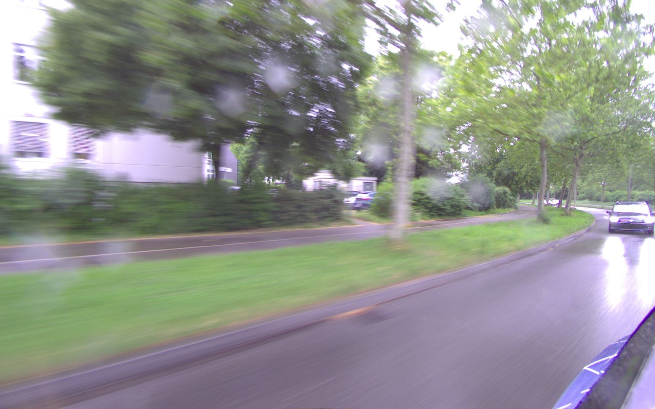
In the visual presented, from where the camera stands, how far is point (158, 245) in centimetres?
909

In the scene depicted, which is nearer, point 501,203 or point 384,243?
point 384,243

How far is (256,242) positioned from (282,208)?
14.6 feet

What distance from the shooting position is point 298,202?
15.1 meters

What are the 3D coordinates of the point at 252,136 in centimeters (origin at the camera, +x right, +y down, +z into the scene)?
(-296, -262, 1426)

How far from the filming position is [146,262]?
7069 mm

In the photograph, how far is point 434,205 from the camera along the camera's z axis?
2385cm

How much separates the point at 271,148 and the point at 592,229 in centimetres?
1850

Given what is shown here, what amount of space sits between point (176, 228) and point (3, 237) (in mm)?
4361

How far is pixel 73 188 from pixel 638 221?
2428cm

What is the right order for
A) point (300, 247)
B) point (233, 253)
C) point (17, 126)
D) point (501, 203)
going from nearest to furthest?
point (233, 253)
point (300, 247)
point (17, 126)
point (501, 203)

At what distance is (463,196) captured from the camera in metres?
25.9

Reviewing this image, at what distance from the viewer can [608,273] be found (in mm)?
7343

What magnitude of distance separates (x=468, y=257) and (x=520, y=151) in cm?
2667

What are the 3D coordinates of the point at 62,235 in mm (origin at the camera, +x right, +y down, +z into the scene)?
(-7412, 942, 9652)

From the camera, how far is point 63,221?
968 centimetres

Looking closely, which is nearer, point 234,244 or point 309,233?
point 234,244

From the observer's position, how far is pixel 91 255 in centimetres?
762

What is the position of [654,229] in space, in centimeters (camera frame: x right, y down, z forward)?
(1660, 141, 1698)

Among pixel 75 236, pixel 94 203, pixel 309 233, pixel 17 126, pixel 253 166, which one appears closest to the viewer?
pixel 75 236

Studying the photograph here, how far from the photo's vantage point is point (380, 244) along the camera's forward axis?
8.83m

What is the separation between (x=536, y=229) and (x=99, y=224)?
1649 centimetres

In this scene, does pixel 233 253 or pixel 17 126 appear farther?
pixel 17 126
